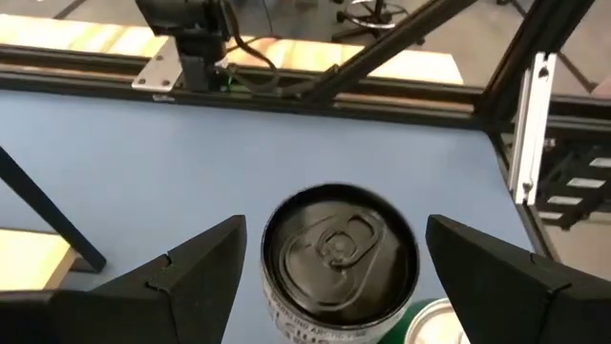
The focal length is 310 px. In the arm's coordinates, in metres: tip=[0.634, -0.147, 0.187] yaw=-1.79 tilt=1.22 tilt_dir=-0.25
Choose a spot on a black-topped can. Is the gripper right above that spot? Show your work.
Black-topped can: pixel (339, 250)
Spot straight below the gripper: (335, 234)
Error right in the picture ≈ 0.001 m
Error up in the picture ≈ -0.005 m
Picture right, in the arm's axes = (cos(yaw), sin(yaw)) = (cos(-1.79), sin(-1.79)) = (-0.217, -0.976)
Picture up, in the arm's axes = (-sin(yaw), cos(yaw)) = (0.976, -0.217)
Move = error right · picture right + error up · picture up = 0.001 · (-0.217, -0.976) + (-0.005) · (0.976, -0.217) = (-0.005, 0.000) m
New position = tip + move = (0.634, -0.147) + (-0.005, 0.000) = (0.629, -0.147) m
Length of the move = √((-0.005)² + 0.000²) = 0.005 m
Lined up (within 0.02 m)? 0.005 < 0.02, so yes
